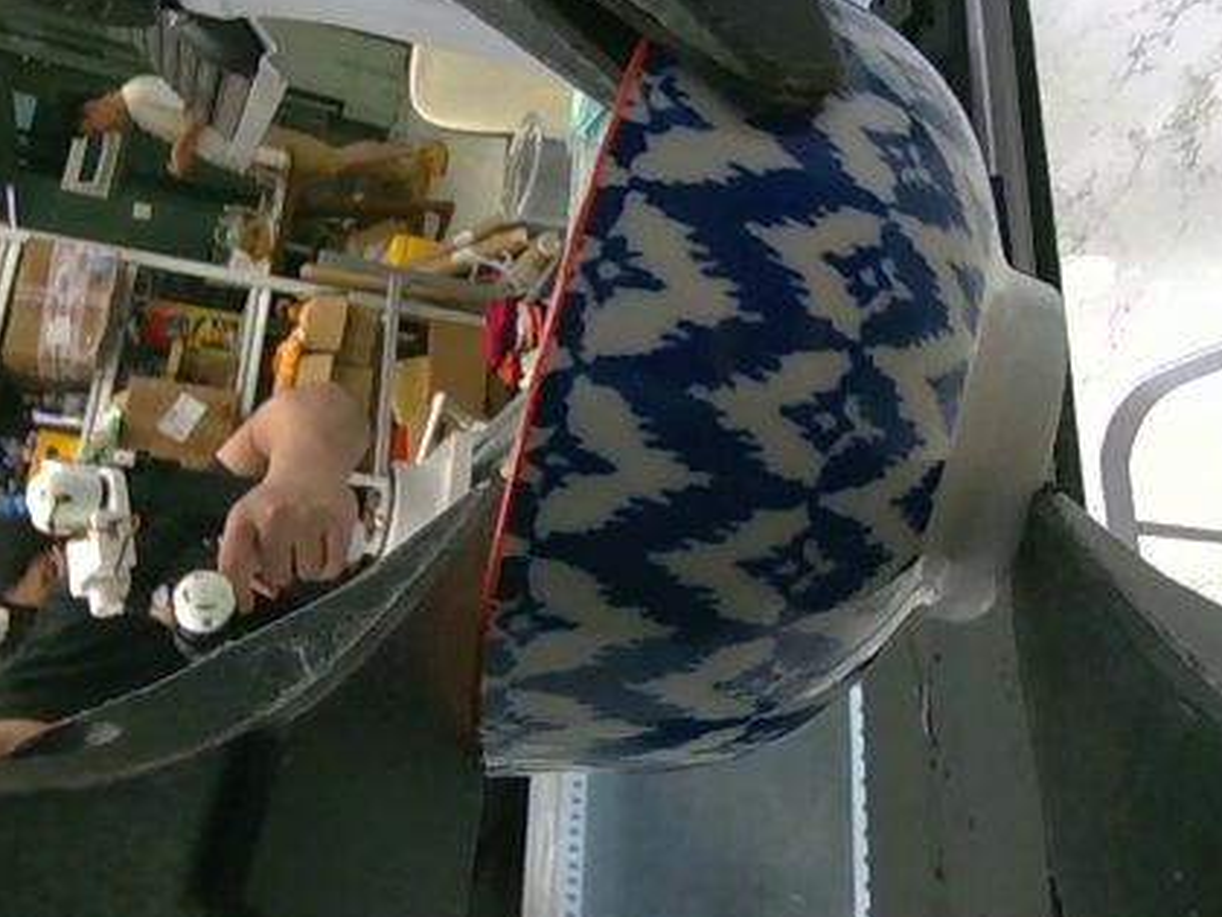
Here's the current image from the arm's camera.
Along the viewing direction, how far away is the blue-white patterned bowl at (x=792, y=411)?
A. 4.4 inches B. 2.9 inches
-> A.
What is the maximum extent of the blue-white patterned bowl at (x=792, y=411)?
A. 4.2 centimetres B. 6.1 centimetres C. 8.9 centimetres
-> C.
